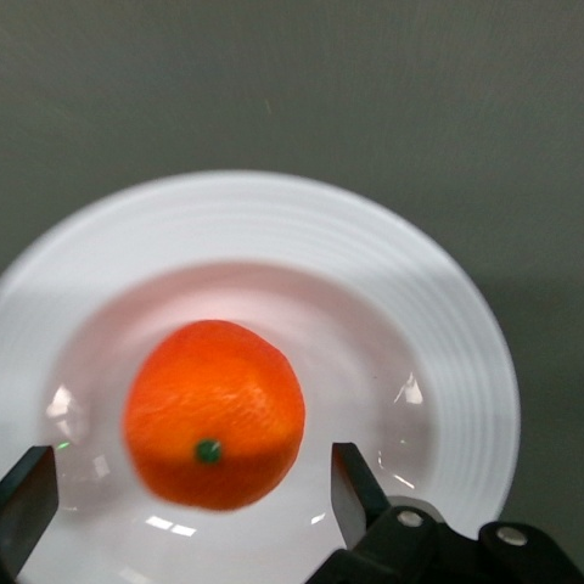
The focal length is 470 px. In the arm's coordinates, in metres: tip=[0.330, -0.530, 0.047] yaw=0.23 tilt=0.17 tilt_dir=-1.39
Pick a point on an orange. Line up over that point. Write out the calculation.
Orange: pixel (214, 410)
Going straight down, the gripper lands at: (195, 475)
Error right in the image ≈ 0.008 m
Error up in the image ≈ 0.028 m
Image right, in the arm's axes = (cos(yaw), sin(yaw)) = (cos(0.23), sin(0.23)) = (0.974, 0.228)
Image up, in the arm's axes = (-sin(yaw), cos(yaw)) = (-0.228, 0.974)
Move = error right · image right + error up · image up = 0.008 · (0.974, 0.228) + 0.028 · (-0.228, 0.974) = (0.001, 0.029) m
New position = tip + move = (0.330, -0.530) + (0.001, 0.029) = (0.331, -0.501) m
Distance to move = √(0.001² + 0.029²) = 0.029 m
Lined up before moving (within 0.02 m)? 0.029 ≥ 0.02, so no
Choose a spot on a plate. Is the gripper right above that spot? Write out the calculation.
Plate: pixel (389, 337)
Going straight down, the gripper lands at: (195, 475)
Error right in the image ≈ 0.078 m
Error up in the image ≈ 0.035 m
Image right, in the arm's axes = (cos(yaw), sin(yaw)) = (cos(0.23), sin(0.23)) = (0.974, 0.228)
Image up, in the arm's axes = (-sin(yaw), cos(yaw)) = (-0.228, 0.974)
Move = error right · image right + error up · image up = 0.078 · (0.974, 0.228) + 0.035 · (-0.228, 0.974) = (0.068, 0.052) m
New position = tip + move = (0.330, -0.530) + (0.068, 0.052) = (0.398, -0.478) m
Distance to move = √(0.068² + 0.052²) = 0.086 m
Lined up (within 0.02 m)? 0.086 ≥ 0.02, so no
